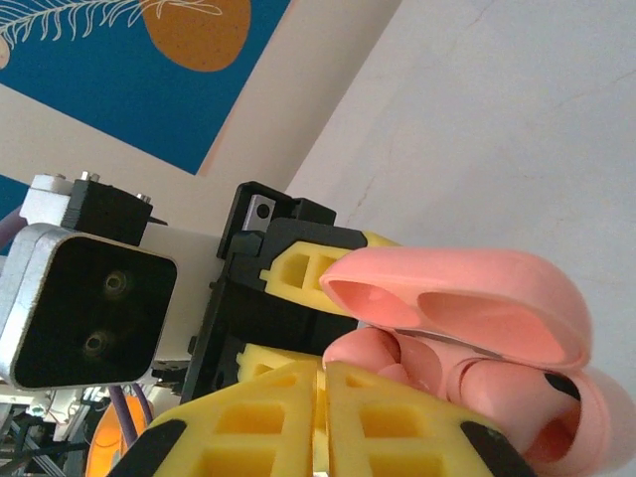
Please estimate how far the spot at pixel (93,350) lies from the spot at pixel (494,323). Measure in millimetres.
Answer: 104
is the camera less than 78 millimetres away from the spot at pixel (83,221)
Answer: nope
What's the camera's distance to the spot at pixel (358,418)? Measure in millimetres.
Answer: 64
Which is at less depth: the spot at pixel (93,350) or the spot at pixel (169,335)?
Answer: spot at pixel (93,350)
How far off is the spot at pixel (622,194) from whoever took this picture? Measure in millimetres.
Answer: 260
